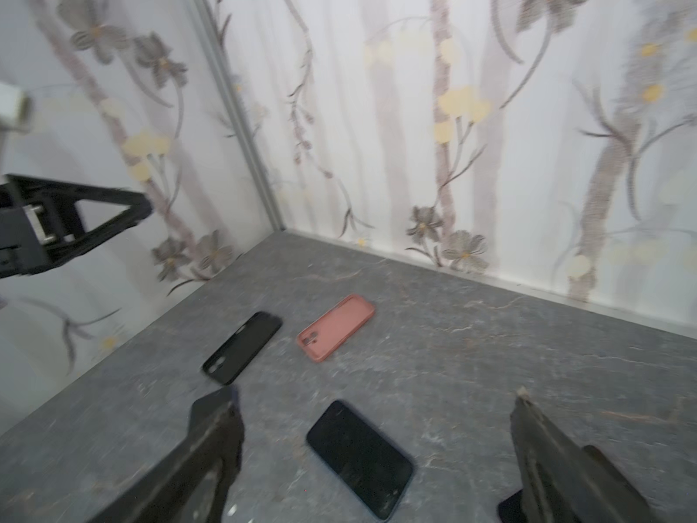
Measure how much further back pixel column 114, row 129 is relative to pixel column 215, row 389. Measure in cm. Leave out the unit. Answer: 9.1
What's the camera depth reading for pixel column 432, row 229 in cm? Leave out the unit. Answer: 65.0
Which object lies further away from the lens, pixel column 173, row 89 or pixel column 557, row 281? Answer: pixel column 173, row 89
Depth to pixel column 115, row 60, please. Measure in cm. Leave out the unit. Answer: 60.6
